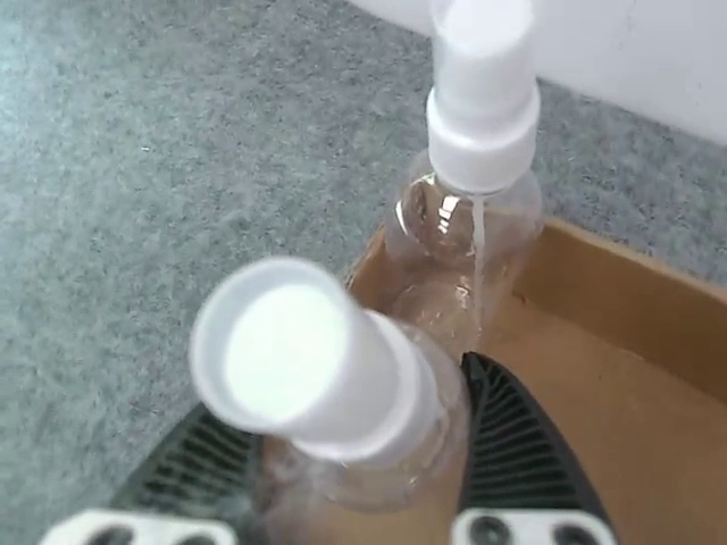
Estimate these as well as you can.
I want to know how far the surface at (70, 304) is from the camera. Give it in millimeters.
Estimated at 221mm.

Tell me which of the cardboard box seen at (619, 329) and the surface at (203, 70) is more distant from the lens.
The surface at (203, 70) is further.

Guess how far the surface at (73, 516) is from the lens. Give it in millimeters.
About 181mm.

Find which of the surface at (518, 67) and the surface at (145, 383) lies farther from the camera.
It's the surface at (145, 383).

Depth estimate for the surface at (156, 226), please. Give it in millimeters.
The surface at (156, 226) sits about 240mm away.

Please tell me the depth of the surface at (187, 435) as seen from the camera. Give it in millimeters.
93mm.

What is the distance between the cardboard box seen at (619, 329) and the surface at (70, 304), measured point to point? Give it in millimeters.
The distance is about 227mm.

